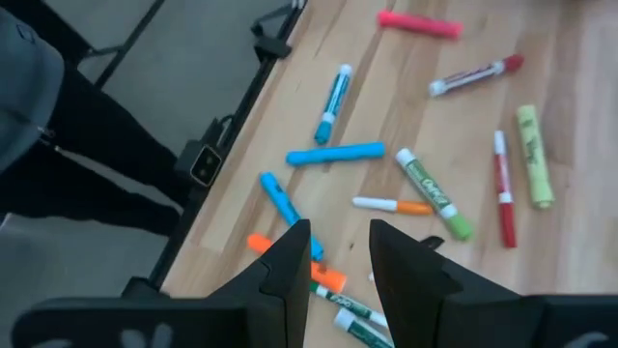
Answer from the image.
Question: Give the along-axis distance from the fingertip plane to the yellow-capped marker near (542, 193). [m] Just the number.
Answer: 0.203

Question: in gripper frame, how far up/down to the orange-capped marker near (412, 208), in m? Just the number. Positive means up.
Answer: -0.100

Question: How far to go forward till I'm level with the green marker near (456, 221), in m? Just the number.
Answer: 0.195

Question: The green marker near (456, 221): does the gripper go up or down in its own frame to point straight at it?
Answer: down

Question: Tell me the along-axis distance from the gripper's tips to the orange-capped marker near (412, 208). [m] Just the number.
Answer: 0.218

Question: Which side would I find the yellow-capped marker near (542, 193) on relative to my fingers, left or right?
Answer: right

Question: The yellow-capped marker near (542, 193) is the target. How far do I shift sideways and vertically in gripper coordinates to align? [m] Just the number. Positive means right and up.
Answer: 0.233, -0.076

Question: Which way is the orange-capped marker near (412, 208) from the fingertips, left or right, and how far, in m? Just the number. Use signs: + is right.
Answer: 0.104

